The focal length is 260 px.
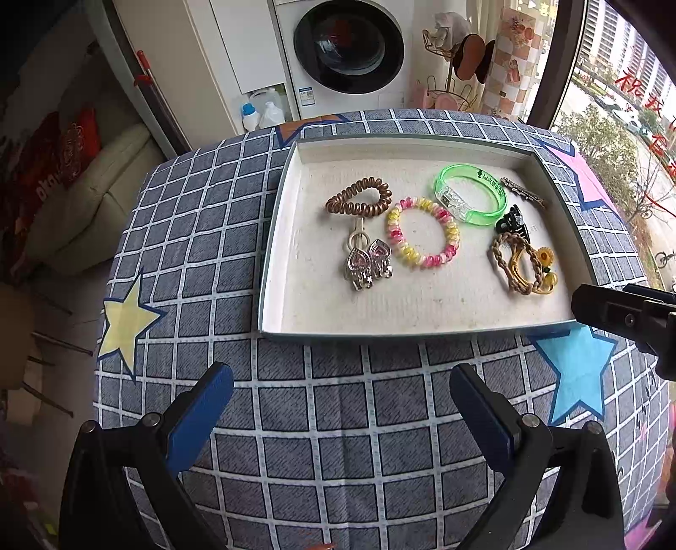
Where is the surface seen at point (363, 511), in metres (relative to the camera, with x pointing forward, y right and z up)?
(0.137, 0.016, -0.160)

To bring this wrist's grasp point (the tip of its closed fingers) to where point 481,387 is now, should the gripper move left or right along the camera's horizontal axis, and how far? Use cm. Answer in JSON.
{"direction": "right", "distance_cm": 5.4}

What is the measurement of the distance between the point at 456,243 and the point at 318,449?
195mm

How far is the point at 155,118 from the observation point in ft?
2.29

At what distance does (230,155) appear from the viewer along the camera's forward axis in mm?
303

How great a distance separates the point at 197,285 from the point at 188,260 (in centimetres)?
3.5

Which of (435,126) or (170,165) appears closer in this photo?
(435,126)

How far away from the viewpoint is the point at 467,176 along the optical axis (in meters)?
0.24

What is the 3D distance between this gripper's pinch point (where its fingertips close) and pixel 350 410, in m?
0.06

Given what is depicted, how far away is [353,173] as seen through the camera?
0.26 meters

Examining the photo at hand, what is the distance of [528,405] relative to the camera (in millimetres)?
153

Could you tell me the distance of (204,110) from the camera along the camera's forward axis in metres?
0.74

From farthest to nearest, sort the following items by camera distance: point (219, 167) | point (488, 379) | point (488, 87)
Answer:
1. point (488, 87)
2. point (219, 167)
3. point (488, 379)

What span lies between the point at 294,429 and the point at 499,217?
25.5cm

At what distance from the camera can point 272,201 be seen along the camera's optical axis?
255mm

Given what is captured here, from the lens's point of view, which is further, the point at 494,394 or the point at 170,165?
the point at 170,165

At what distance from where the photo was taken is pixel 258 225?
245mm

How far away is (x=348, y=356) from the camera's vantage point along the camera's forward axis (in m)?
0.19

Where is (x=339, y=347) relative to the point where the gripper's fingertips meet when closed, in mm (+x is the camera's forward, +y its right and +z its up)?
(59, -1, -8)

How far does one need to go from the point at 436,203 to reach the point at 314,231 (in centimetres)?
11.6

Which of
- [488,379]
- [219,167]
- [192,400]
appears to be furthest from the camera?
[219,167]

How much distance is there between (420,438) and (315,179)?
0.26 meters

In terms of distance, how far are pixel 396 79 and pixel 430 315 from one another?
4.369 ft

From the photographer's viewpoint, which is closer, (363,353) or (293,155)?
(363,353)

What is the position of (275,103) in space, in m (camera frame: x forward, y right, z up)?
(1.045, -0.328, 0.933)

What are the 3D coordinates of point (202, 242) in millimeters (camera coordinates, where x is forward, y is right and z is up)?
(246, -146, 50)

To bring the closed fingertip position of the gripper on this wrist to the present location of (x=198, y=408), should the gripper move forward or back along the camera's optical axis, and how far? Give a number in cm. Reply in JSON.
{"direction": "back", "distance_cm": 5.3}
